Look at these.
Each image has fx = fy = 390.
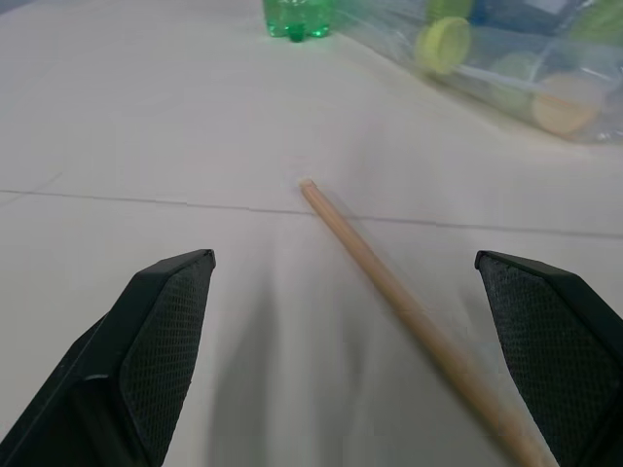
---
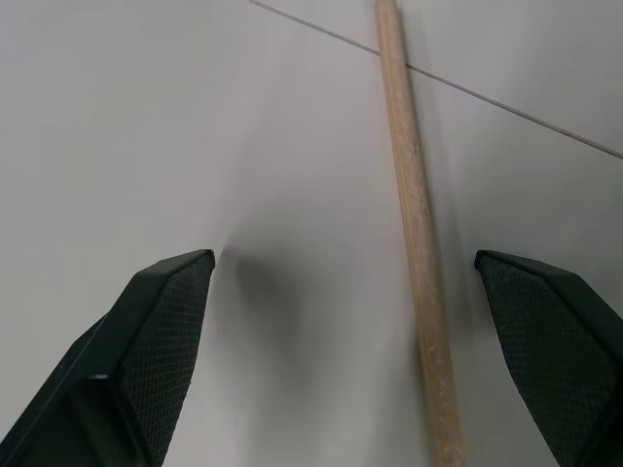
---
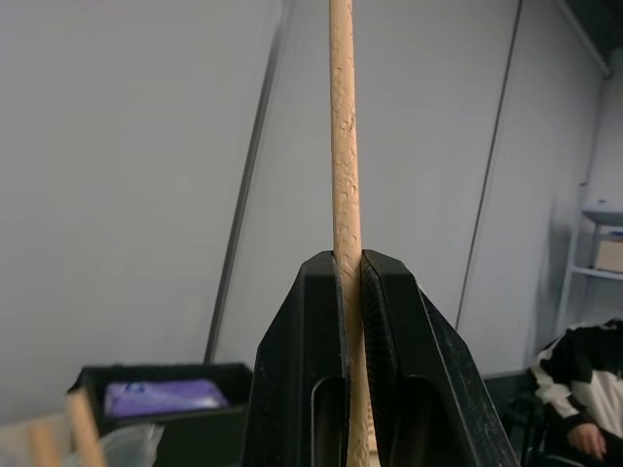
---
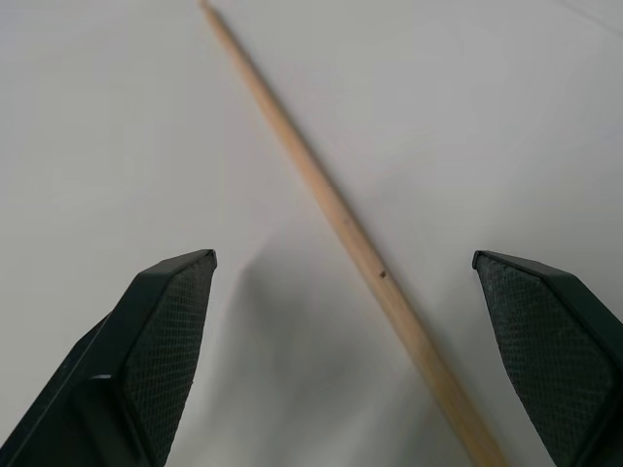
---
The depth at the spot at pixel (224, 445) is nine centimetres.
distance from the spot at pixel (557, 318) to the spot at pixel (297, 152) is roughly nine centimetres
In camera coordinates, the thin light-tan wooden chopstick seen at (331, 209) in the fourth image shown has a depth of thirteen centimetres.
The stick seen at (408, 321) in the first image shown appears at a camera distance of thirteen centimetres.
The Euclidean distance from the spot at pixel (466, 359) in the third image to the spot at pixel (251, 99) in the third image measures eighty-seven centimetres.
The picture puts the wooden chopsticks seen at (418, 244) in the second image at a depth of ten centimetres.
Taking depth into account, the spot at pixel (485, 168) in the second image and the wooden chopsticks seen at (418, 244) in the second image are three centimetres apart.
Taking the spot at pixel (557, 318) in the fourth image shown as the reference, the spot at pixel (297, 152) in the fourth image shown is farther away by seven centimetres.
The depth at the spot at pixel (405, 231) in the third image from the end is ten centimetres.
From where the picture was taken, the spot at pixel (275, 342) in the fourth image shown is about eleven centimetres away.
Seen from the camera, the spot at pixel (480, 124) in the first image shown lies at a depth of twenty-three centimetres.
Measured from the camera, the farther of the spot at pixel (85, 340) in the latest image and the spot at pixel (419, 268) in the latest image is the spot at pixel (419, 268) in the latest image.
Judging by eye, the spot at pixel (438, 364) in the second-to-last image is six centimetres from the camera.
